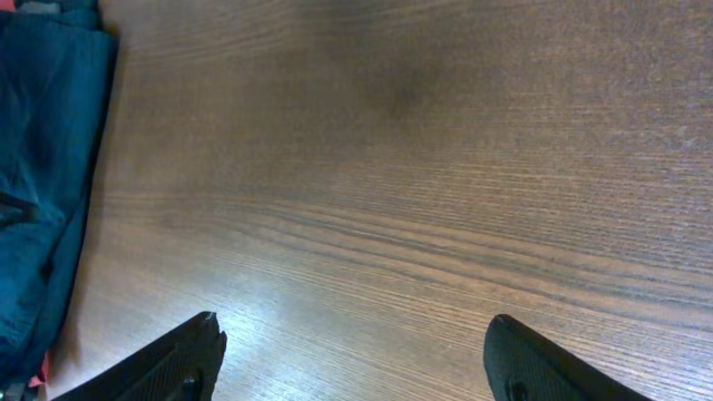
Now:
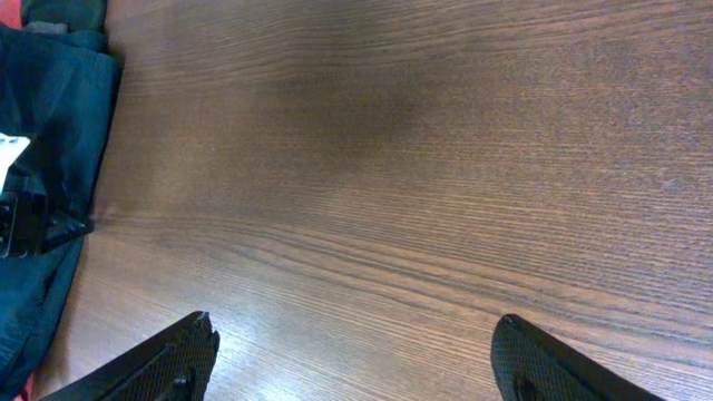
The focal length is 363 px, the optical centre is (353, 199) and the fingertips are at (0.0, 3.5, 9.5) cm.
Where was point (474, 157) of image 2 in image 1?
[481, 124]
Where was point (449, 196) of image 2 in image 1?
[456, 165]
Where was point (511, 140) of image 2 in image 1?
[521, 104]
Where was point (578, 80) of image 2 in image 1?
[593, 36]
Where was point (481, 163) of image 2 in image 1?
[489, 129]
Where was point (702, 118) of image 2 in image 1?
out of view
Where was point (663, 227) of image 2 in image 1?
[682, 190]
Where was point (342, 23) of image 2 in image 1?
out of view
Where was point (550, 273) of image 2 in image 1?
[562, 241]
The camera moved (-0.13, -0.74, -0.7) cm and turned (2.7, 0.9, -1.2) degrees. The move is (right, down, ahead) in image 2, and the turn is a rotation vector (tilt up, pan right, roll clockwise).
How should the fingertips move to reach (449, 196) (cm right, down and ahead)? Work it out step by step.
Same point in image 1: (456, 165)
Lens distortion: small
Without the rotation = (456, 165) rotated by (-2.7, -0.9, 1.2) degrees = (450, 184)
Disparity in y = 184 - 196 = -12 px
Pixels from centre = 184 - 199 = -15 px
Depth = (focal length * move down - pixels from centre * move ahead) / disparity = (363 * (-0.74) - (-15) * (-0.7)) / (-12) = (-268.62 - 10.5) / (-12) = -279.12 / (-12) = 23.3 cm
Right of the camera = (x - centre x) * depth / focal length = (449 - 353) * 23.3 / 363 = 6.2 cm
Down from the camera = (y - centre y) * depth / focal length = (196 - 199) * 23.3 / 363 = -0.2 cm
Offset = (right, down, depth) - fingertips = (6.2, -0.2, 23.3) - (0.0, 3.5, 9.5) = (6.2, -3.7, 13.8) cm
Is that point where the fingertips would close? no
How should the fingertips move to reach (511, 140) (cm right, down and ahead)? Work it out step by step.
Same point in image 1: (521, 104)
Lens distortion: small
Without the rotation = (521, 104) rotated by (-2.7, -0.9, 1.2) degrees = (514, 126)
Disparity in y = 126 - 140 = -14 px
Pixels from centre = 126 - 199 = -73 px
Depth = (focal length * move down - pixels from centre * move ahead) / disparity = (363 * (-0.74) - (-73) * (-0.7)) / (-14) = (-268.62 - 51.1) / (-14) = -319.72 / (-14) = 22.8 cm
Right of the camera = (x - centre x) * depth / focal length = (511 - 353) * 22.8 / 363 = 9.9 cm
Down from the camera = (y - centre y) * depth / focal length = (140 - 199) * 22.8 / 363 = -3.7 cm
Offset = (right, down, depth) - fingertips = (9.9, -3.7, 22.8) - (0.0, 3.5, 9.5) = (9.9, -7.2, 13.3) cm
Is that point where the fingertips would close? no
